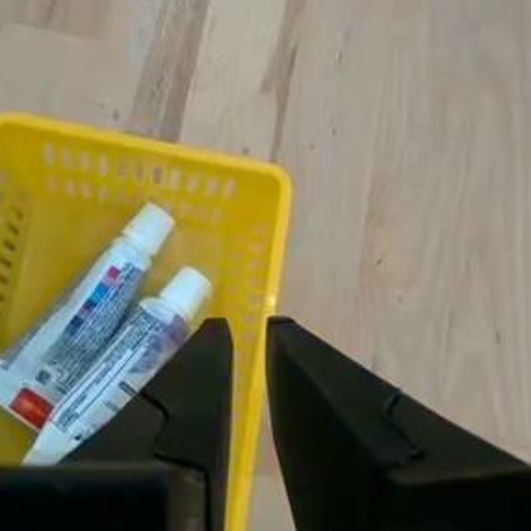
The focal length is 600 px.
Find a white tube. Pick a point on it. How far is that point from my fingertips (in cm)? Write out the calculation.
Where the fingertips would meet: pixel (245, 342), depth ≈ 10.9 cm
White tube: pixel (32, 374), depth ≈ 23.7 cm
Ahead = object depth − fingertip depth = 23.7 − 10.9 = 12.8 cm
Right of the fingertips ≈ -7.1 cm
Down from the fingertips ≈ 3.4 cm
Straight-line distance = √(ahead² + right² + down²) = √(12.8² + (-7.1)² + 3.4²) = 15.0 cm
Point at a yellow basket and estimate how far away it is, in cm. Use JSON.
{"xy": [69, 177], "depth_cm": 24.3}
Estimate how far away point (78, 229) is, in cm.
26.4
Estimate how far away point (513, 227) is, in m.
0.288
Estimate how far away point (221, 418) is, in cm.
6.9
